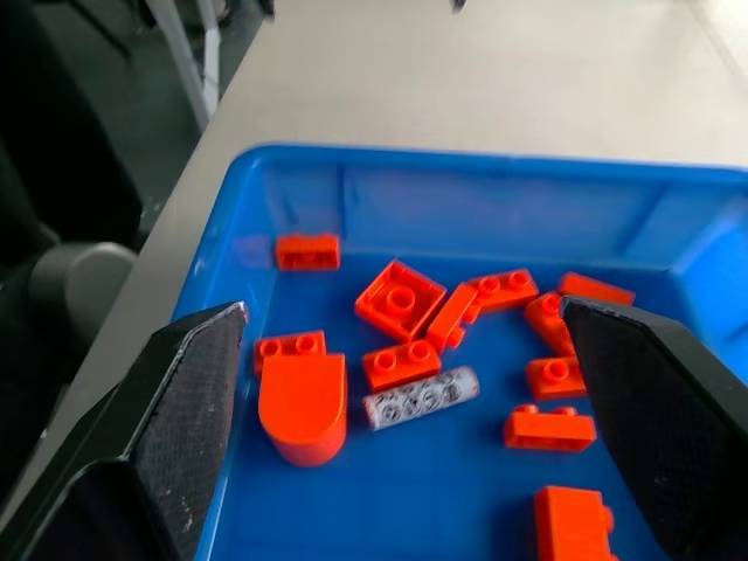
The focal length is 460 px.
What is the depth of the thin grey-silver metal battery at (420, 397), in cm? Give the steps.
Real size ≈ 4.6 cm
Edges: (367, 415), (477, 379)
Size in pixels = √((477 − 367)² + (415 − 379)²) = 116 px
Distance = focal length × real size ÷ size in pixels = 460 × 4.6 ÷ 116 = 18.2 cm
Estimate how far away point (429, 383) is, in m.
0.185
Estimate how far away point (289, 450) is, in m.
0.162
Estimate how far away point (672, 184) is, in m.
0.195
